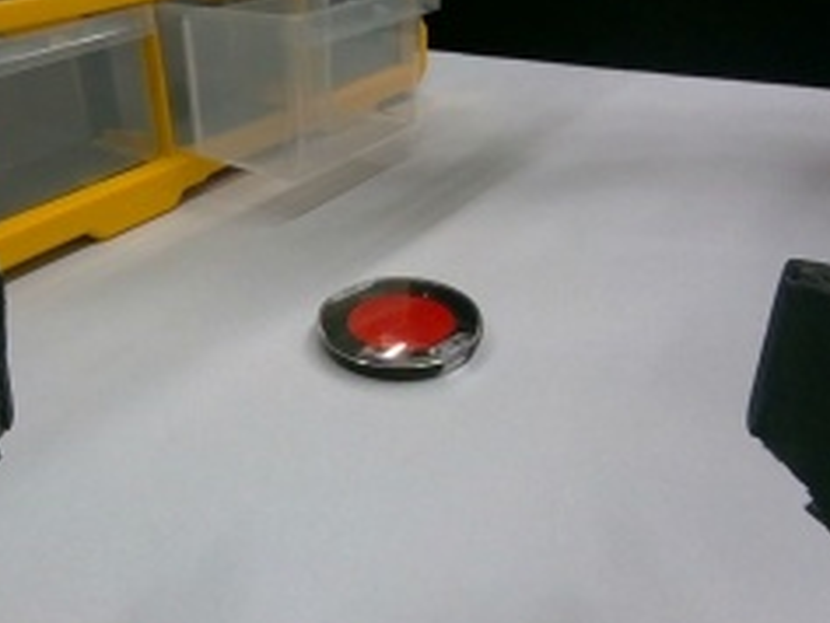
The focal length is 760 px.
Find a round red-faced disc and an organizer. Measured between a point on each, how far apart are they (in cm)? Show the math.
Round red-faced disc: at (397, 323), depth ≈ 28.5 cm
Organizer: at (141, 1), depth ≈ 37.7 cm
Offset across the image ≈ 19.1 cm
Depth offset = 37.7 - 28.5 = 9.2 cm
Distance = √(offset across the image² + depth offset²) = √(19.1² + 9.2²) = 21.2 cm
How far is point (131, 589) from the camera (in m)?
0.194
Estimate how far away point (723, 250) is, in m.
0.340
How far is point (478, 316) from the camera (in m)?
0.287
